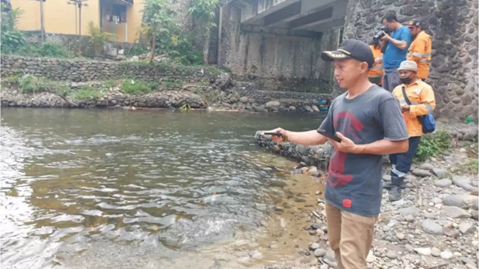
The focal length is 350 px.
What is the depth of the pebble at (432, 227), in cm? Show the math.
Edges: (421, 225), (443, 228)
Real span ~ 22.2 cm
Span in the image = sqrt((443 - 421)**2 + (228 - 225)**2) = 22 px
Depth = focal length * real span / span in the image = 350 * 22.2 / 22 = 353.2 cm
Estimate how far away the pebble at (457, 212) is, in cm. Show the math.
Edges: (441, 211), (468, 212)
Real span ~ 29.0 cm
Span in the image = sqrt((468 - 441)**2 + (212 - 211)**2) = 27 px
Depth = focal length * real span / span in the image = 350 * 29.0 / 27 = 375.9 cm
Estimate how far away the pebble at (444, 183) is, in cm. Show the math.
Edges: (434, 184), (451, 181)
Real span ~ 23.5 cm
Span in the image = sqrt((451 - 434)**2 + (184 - 181)**2) = 17 px
Depth = focal length * real span / span in the image = 350 * 23.5 / 17 = 483.8 cm
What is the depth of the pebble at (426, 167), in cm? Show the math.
Edges: (420, 164), (433, 167)
Real span ~ 19.7 cm
Span in the image = sqrt((433 - 420)**2 + (167 - 164)**2) = 13 px
Depth = focal length * real span / span in the image = 350 * 19.7 / 13 = 530.4 cm
